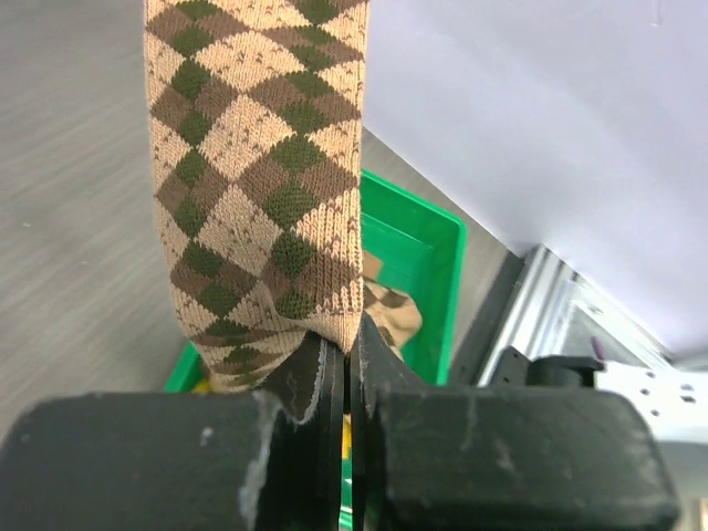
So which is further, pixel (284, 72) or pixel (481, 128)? Pixel (481, 128).
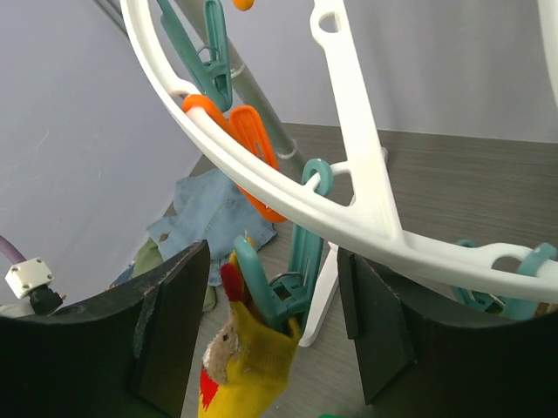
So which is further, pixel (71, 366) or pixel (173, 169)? Pixel (173, 169).
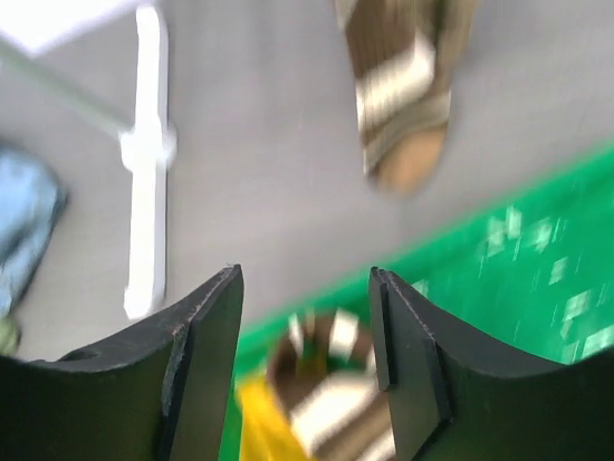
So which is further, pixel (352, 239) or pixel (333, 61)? Pixel (333, 61).
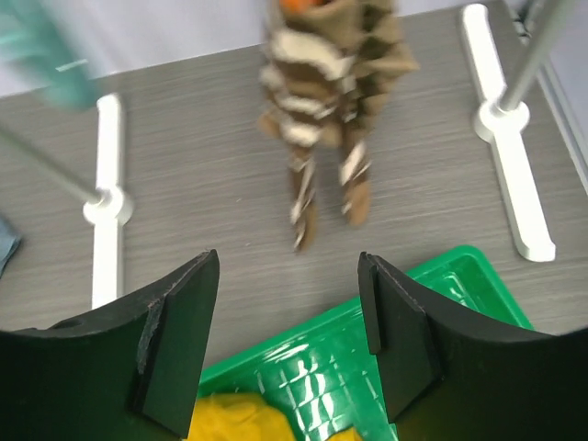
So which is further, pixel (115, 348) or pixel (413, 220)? Pixel (413, 220).
